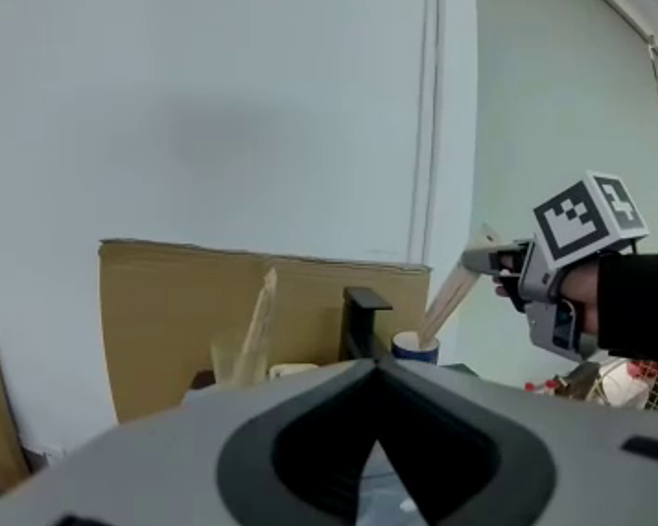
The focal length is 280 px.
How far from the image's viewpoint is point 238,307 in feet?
1.572

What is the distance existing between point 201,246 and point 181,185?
113 mm

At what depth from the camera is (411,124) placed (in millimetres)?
501

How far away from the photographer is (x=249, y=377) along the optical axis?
15.20 inches

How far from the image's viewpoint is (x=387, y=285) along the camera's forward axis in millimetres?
502

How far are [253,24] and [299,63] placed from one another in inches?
4.93

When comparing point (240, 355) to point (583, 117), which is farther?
point (583, 117)

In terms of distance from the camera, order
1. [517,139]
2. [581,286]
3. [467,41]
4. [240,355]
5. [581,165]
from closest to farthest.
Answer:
[581,286]
[240,355]
[467,41]
[517,139]
[581,165]

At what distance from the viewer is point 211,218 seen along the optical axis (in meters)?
0.476

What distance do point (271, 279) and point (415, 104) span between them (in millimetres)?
447

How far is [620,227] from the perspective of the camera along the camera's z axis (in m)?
0.148

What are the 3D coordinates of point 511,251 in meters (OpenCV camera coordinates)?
(0.190, -0.008, 0.253)

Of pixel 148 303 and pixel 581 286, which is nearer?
pixel 581 286

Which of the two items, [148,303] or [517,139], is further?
[517,139]

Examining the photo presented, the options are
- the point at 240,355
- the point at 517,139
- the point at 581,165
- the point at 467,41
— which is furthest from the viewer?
the point at 581,165

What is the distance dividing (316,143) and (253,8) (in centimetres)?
31.3

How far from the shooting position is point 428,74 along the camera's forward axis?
48.3cm

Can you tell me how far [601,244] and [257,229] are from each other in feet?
1.574

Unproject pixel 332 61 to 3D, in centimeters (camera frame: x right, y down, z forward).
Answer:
(-0.4, -38.8, 45.9)

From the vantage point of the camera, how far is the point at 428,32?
1.537 feet

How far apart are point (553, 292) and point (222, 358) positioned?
15.69 inches

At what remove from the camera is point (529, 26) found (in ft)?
2.154

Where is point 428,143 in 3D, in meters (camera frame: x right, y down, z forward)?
(0.198, -0.241, 0.501)
